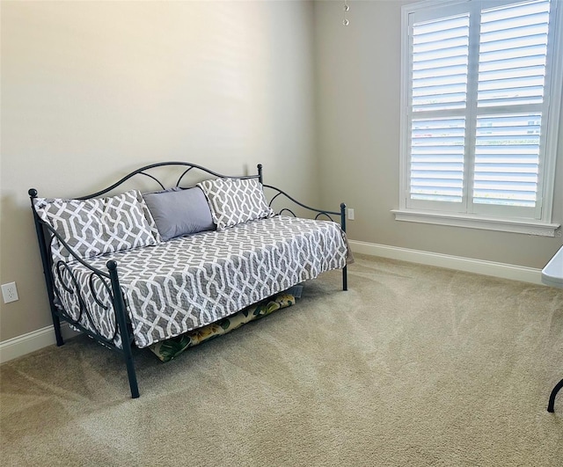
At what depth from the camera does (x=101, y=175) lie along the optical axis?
2.77 metres

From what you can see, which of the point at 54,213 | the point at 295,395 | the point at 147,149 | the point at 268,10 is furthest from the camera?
the point at 268,10

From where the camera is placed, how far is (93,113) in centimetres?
270

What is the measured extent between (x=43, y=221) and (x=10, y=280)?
0.43 m

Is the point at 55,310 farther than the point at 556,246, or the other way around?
the point at 556,246

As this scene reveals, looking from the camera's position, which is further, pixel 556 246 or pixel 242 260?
pixel 556 246

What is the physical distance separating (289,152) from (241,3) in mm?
1310

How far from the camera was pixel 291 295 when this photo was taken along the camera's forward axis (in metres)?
3.08

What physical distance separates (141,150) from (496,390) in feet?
8.42

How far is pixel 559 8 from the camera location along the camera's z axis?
277 centimetres

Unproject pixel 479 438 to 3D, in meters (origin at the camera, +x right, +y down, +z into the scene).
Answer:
(0.77, 0.80, 1.65)

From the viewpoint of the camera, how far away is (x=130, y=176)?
2.88m

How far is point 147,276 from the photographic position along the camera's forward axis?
2.11m

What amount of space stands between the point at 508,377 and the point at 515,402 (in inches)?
8.0

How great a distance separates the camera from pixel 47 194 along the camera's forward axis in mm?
2543

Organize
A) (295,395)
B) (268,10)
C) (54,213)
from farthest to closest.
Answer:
(268,10), (54,213), (295,395)

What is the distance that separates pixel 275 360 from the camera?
2303 mm

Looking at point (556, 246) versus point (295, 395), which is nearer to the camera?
point (295, 395)

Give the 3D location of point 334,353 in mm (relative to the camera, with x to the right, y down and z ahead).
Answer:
(292, 661, 2330)

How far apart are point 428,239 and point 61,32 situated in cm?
311

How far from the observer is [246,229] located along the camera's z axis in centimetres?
306

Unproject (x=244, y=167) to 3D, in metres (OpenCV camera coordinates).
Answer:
(-0.32, -0.57, 3.67)

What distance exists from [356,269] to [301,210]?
3.00 ft
